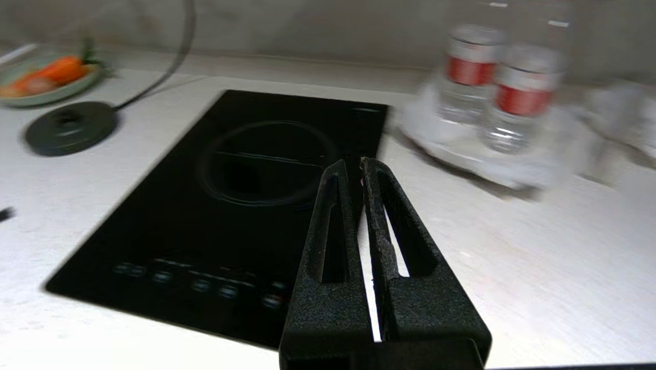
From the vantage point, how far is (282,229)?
16.61 inches

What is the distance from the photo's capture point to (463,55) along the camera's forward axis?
1.533 ft

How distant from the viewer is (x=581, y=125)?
0.55m

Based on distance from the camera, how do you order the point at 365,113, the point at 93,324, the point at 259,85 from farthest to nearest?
the point at 259,85 → the point at 365,113 → the point at 93,324

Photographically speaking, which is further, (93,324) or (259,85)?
(259,85)

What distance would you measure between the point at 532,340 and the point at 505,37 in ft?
1.13

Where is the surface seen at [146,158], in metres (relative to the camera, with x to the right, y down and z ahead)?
(-0.264, -0.038, 0.537)

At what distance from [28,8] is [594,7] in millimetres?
1011

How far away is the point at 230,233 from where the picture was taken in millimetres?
421

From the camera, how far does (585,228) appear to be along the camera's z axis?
1.348 ft

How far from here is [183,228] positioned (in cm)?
43.0

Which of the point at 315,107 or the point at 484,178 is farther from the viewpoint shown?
the point at 315,107

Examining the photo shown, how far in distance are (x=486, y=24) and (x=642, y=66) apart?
0.943 feet

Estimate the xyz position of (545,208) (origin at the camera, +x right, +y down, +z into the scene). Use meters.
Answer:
(0.259, 0.028, 0.435)

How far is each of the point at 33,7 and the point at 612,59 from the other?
41.35 inches

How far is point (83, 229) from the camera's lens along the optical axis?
0.44 meters

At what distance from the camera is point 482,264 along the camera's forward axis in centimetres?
38.2
